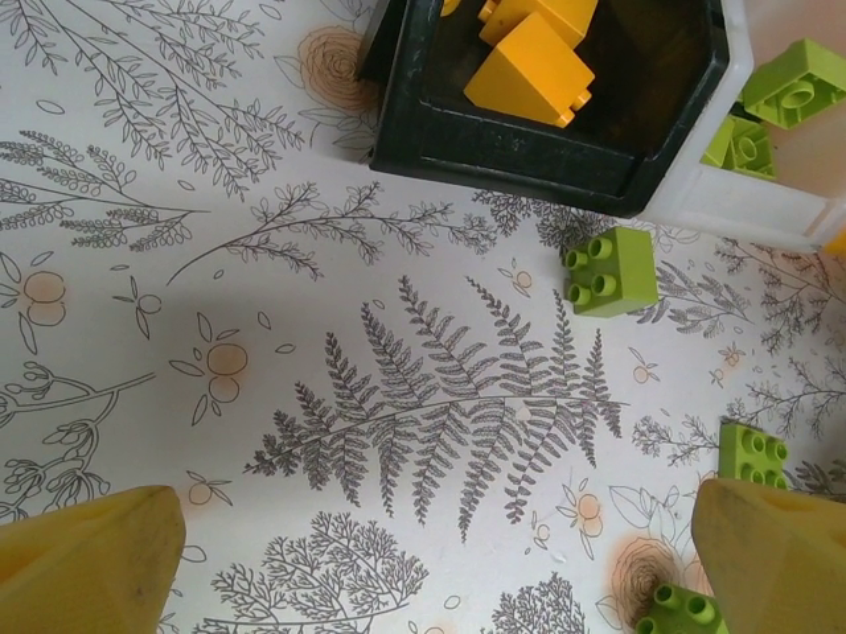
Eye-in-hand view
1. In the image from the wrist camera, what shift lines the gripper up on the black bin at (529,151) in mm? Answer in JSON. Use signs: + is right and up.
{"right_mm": 36, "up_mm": 44}
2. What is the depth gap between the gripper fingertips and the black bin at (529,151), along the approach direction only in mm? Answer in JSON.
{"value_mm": 130}
